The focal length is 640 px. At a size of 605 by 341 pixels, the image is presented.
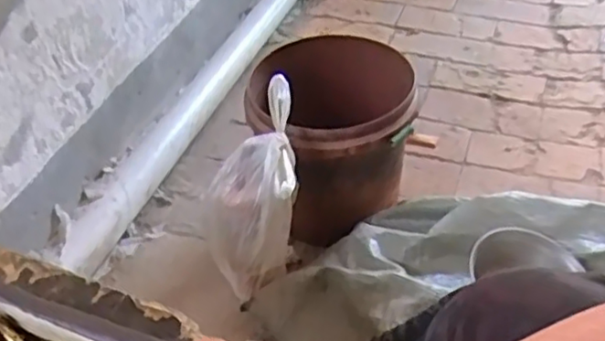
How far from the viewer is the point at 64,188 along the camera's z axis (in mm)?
989

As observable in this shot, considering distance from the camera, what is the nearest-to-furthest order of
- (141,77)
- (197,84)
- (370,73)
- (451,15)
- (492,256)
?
(492,256)
(370,73)
(141,77)
(197,84)
(451,15)

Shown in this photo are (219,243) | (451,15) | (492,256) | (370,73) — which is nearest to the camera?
(492,256)

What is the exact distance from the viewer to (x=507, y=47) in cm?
146.5

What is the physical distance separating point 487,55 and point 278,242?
786mm

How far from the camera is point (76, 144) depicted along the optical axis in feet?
3.28

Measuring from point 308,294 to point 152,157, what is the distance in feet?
1.34

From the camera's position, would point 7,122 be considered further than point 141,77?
No

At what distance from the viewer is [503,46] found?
1465 millimetres

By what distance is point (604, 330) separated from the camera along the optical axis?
1.016ft

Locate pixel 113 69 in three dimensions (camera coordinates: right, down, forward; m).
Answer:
(-0.307, -0.165, 1.043)

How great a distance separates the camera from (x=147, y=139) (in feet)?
3.59

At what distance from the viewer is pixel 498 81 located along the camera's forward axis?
1353mm

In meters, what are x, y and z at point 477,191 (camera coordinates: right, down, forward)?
(0.315, 0.038, 1.159)

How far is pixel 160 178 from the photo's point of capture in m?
1.10

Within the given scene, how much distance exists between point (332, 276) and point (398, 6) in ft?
2.99

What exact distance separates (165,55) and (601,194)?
79.8 cm

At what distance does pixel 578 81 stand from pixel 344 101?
22.81 inches

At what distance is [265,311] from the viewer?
0.87 metres

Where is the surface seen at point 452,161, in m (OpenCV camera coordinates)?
(0.279, -0.017, 1.193)

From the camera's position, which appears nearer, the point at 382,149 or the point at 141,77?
the point at 382,149

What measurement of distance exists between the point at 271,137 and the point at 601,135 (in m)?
0.72

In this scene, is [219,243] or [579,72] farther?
[579,72]
